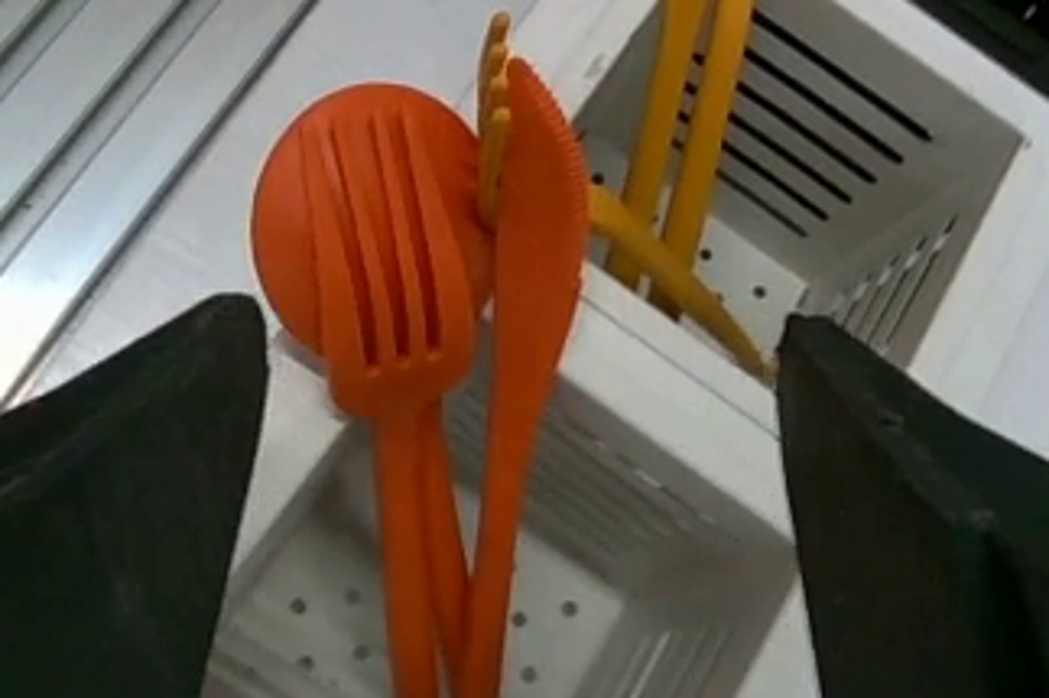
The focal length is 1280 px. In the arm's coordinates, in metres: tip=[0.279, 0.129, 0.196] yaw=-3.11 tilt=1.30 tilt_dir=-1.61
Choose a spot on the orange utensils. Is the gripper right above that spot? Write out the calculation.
Orange utensils: at (420, 345)
Where the gripper would land: (448, 424)
Offset right in the picture ≈ -0.007 m
Offset up in the picture ≈ 0.008 m
Picture right, in the arm's axes = (cos(yaw), sin(yaw)) = (cos(-3.11), sin(-3.11)) = (-1.000, -0.032)
Picture up, in the arm's axes = (-sin(yaw), cos(yaw)) = (0.032, -1.000)
Move = offset right * picture right + offset up * picture up = -0.007 * (-1.000, -0.032) + 0.008 * (0.032, -1.000) = (0.007, -0.008) m
New position = tip + move = (0.279, 0.129) + (0.007, -0.008) = (0.286, 0.121) m
Distance to move = sqrt(0.007^2 + (-0.008)^2) = 0.011 m
Lined up (within 0.02 m)? 0.011 < 0.02, so yes
